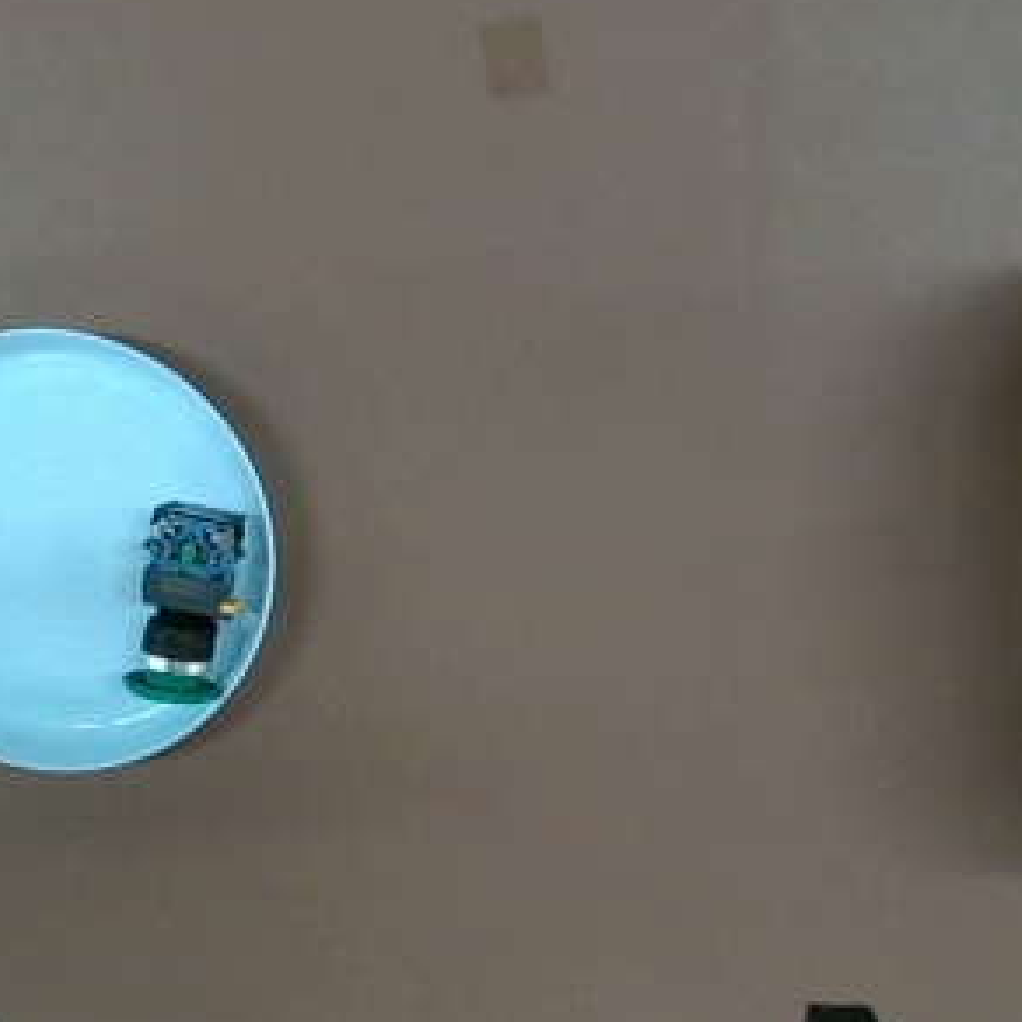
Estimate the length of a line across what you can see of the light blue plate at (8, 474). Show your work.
Actual span ≈ 18.3 cm
Edge pixels: (52, 330), (52, 768)
Span in the image = 768 − 330 = 438 px
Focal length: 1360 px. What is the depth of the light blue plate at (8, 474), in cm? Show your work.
Distance from the camera = focal length × actual span ÷ span in the image = 1360 × 18.3 ÷ 438 = 56.8 cm
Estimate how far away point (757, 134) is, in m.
0.54
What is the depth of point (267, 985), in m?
0.60
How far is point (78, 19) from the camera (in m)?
0.54
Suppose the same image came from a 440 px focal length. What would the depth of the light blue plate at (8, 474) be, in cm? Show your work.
Distance from the camera = focal length × actual span ÷ span in the image = 440 × 18.3 ÷ 438 = 18.4 cm
